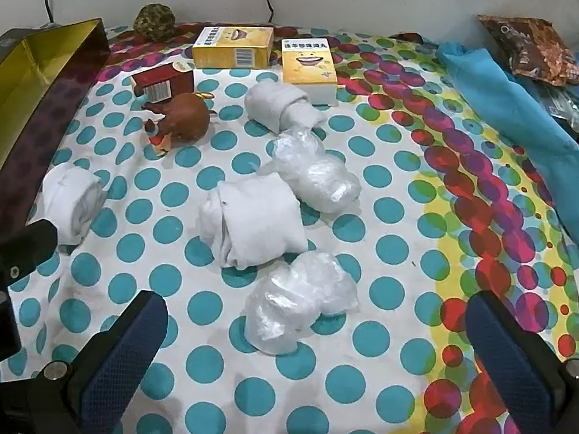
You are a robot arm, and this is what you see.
In this photo, of the brown toy animal and the polka-dot cloth at [379, 422], the more distant one is the brown toy animal.
The physical width of the white towel at [252, 217] comes out to 2.5 in.
The camera is separated from the white towel at [252, 217] by 8.2 in.
